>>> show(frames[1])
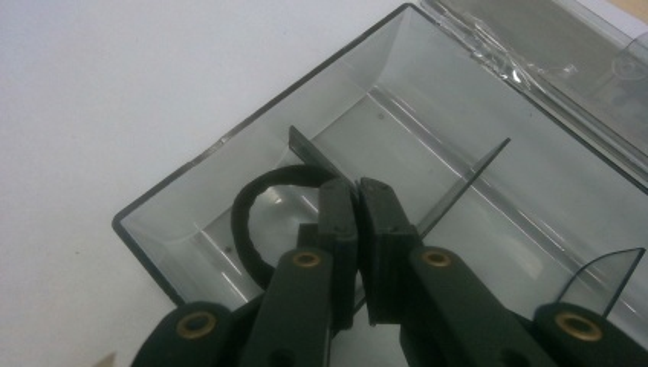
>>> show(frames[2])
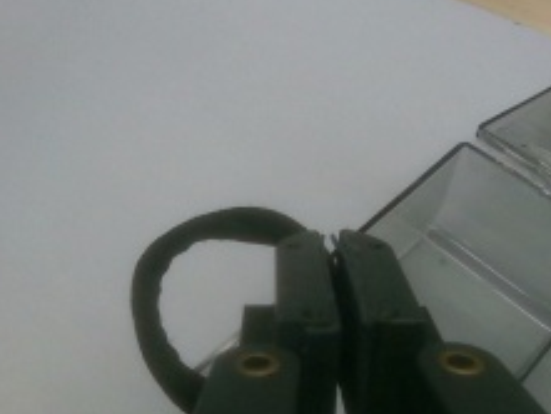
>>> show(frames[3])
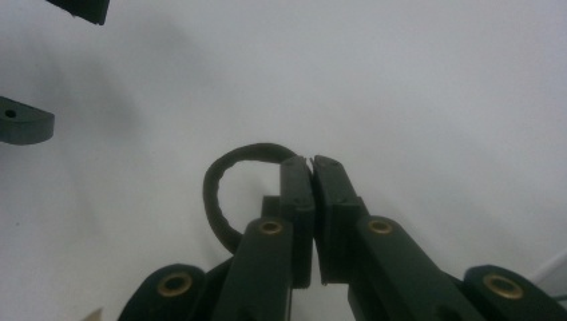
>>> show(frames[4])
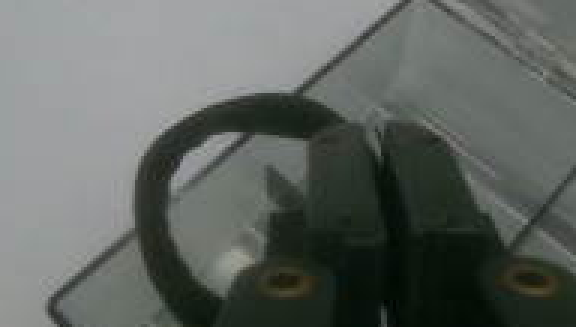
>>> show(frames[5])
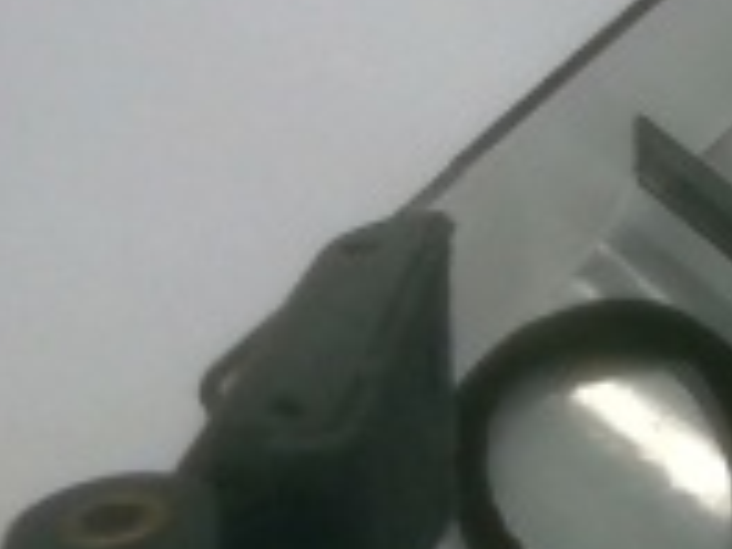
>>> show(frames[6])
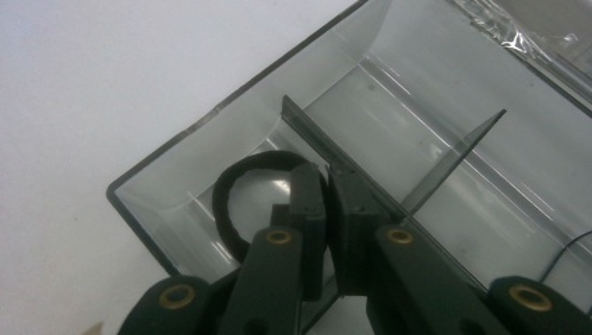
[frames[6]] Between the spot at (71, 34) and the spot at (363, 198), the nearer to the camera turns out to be the spot at (363, 198).
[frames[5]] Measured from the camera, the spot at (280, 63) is 0.200 metres away.
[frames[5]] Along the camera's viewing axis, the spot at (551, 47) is 0.190 metres out.
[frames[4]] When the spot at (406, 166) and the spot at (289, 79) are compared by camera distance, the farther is the spot at (289, 79).
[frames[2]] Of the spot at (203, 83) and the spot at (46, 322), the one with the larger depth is the spot at (203, 83).
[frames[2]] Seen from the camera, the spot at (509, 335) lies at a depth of 0.189 metres.
